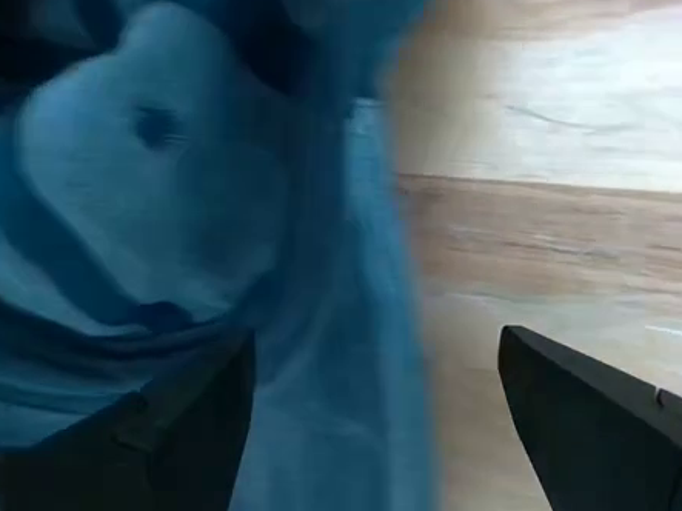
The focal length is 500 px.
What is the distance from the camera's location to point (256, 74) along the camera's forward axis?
0.457 ft

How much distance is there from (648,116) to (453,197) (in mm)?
48

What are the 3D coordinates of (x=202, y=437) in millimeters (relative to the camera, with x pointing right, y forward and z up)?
(-21, 74, -27)

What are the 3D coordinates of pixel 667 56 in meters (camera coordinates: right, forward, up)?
(0.076, 0.117, 0.046)

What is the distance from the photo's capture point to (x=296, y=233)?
0.143m

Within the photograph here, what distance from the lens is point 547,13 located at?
0.126 metres

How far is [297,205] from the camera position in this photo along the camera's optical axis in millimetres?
143

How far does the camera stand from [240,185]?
0.138 m

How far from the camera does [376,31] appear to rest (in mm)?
137

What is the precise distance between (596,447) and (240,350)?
0.061 m

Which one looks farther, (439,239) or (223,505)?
(439,239)

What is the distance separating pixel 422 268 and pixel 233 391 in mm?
67

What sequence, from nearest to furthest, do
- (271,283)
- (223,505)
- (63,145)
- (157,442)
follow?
(157,442), (223,505), (63,145), (271,283)

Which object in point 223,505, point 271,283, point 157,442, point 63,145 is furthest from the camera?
point 271,283

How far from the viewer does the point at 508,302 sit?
0.128 m

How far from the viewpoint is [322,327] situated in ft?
0.468

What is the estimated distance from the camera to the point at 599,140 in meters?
0.121

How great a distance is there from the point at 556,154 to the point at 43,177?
0.423 feet

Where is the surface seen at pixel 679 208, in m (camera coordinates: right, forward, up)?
(0.078, 0.116, 0.011)

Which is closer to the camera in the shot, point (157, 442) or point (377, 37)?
point (157, 442)

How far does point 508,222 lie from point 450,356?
38mm

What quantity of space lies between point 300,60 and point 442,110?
0.137 ft
